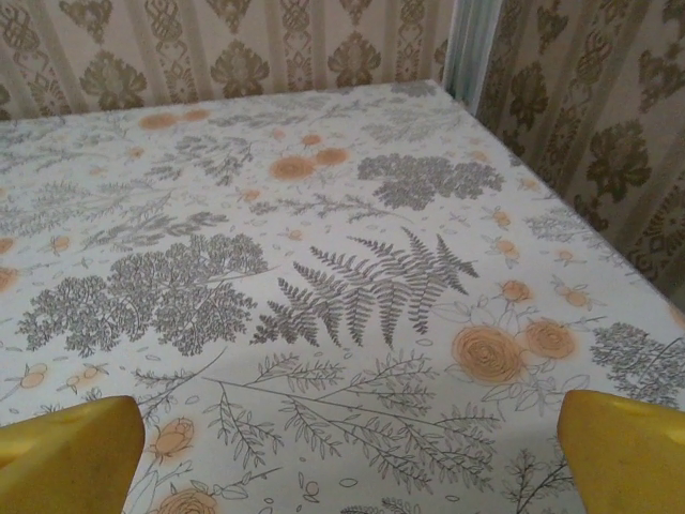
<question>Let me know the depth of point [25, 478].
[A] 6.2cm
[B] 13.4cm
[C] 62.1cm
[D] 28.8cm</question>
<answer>[A] 6.2cm</answer>
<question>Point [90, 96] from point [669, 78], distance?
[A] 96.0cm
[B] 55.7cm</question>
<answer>[B] 55.7cm</answer>
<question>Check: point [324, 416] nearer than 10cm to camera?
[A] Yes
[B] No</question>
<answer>[B] No</answer>
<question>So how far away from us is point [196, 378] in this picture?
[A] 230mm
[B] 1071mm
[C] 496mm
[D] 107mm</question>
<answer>[A] 230mm</answer>
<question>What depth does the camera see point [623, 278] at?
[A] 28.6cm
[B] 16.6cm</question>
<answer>[A] 28.6cm</answer>
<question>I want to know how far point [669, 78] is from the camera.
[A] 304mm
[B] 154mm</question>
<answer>[A] 304mm</answer>
